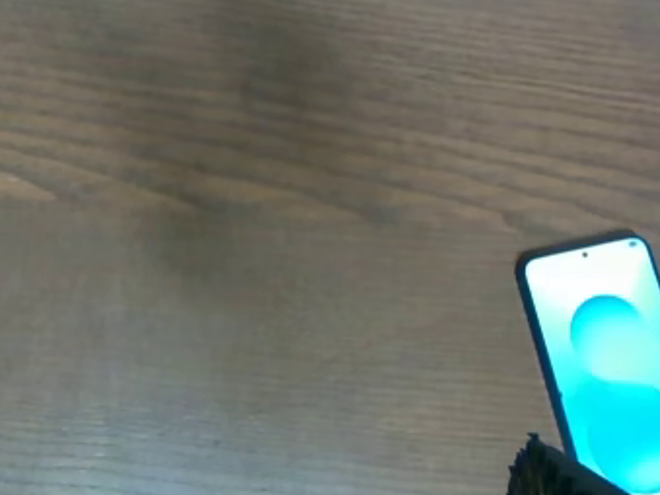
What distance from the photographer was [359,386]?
32.5 centimetres

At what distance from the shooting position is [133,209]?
0.320m

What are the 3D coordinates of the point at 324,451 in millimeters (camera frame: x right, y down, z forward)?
(-4, 101, 315)

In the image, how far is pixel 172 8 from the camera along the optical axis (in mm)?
348

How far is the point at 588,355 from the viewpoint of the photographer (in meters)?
0.344

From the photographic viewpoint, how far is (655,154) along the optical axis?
0.387m

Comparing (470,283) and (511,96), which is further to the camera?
(511,96)

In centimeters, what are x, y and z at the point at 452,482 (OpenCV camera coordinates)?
(6.0, 11.8, 32.5)

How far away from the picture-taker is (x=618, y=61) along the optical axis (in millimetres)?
396

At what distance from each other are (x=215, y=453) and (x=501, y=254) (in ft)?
0.603

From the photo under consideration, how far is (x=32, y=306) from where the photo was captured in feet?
0.985

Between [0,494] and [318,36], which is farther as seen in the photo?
[318,36]

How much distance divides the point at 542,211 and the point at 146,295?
0.721 feet

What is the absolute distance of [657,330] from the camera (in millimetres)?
353

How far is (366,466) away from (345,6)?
9.95 inches

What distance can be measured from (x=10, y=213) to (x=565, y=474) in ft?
0.980

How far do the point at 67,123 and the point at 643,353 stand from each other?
12.83 inches

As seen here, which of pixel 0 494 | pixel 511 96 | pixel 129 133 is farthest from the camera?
pixel 511 96

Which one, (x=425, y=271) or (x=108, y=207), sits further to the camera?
(x=425, y=271)

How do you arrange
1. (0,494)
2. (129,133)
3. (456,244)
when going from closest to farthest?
1. (0,494)
2. (129,133)
3. (456,244)

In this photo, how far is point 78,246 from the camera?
311mm

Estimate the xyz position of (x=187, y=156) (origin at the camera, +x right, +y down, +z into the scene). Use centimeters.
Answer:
(-7.7, -4.8, 33.2)
